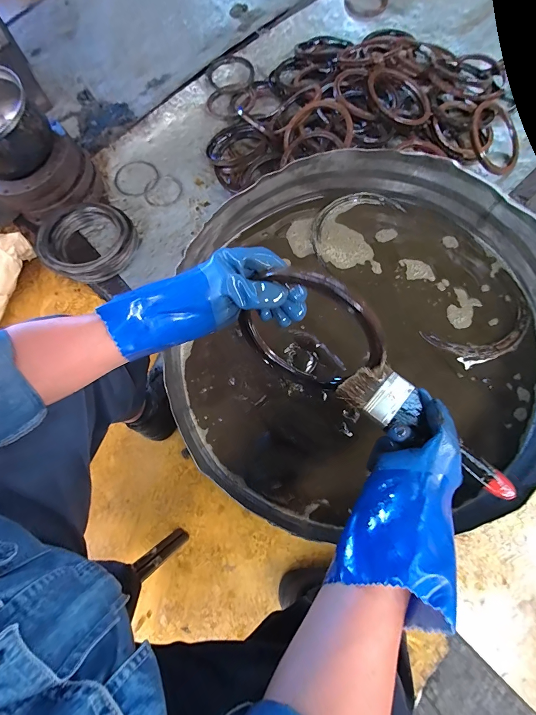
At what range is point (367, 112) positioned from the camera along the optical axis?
2.901 feet

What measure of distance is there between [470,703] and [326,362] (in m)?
0.667

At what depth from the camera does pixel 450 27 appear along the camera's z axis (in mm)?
1175

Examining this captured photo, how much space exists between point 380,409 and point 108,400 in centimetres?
34.4

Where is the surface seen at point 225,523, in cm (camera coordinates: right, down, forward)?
(-9.2, 36.0, 72.1)

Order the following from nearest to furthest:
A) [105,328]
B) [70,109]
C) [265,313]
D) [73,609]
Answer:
[73,609], [105,328], [265,313], [70,109]

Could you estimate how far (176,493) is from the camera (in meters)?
0.749

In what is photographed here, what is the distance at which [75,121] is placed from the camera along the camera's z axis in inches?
41.37

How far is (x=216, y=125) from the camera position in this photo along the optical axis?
99.6cm

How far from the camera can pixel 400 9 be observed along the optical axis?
1.204 metres

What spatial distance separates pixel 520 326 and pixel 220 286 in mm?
469

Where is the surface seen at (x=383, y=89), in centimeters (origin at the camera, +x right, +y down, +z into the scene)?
(32.4, -75.0, 93.3)

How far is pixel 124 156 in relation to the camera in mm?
961

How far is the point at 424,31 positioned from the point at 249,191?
124.0cm

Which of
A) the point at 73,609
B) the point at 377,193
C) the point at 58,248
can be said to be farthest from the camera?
the point at 58,248

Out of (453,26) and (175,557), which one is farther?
(453,26)

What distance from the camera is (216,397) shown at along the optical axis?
1.641 ft

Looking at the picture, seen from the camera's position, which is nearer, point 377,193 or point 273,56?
point 377,193

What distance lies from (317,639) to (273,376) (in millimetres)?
309

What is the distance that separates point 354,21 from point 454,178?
1135mm

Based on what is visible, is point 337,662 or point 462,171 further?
point 462,171

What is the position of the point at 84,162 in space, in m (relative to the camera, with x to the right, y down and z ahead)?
(-0.476, -0.506, 0.863)

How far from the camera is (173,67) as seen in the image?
1.107m
